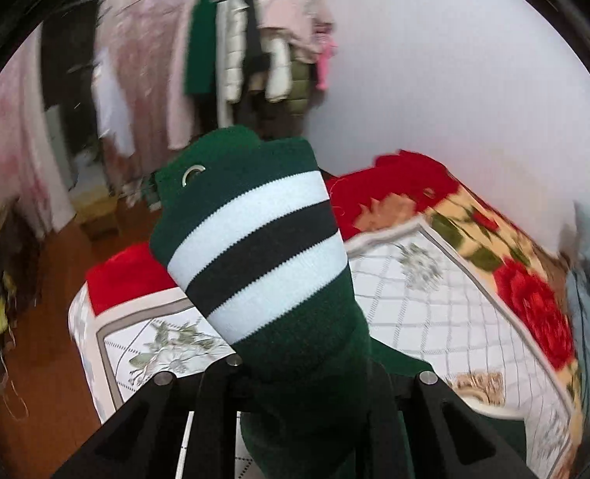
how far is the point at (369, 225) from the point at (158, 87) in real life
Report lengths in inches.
53.8
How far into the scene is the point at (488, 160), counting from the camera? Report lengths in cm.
84.2
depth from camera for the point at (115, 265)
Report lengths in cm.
32.6
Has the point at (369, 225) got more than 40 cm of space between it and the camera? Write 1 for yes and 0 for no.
1
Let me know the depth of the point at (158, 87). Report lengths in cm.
99.2
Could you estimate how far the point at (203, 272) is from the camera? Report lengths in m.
0.060
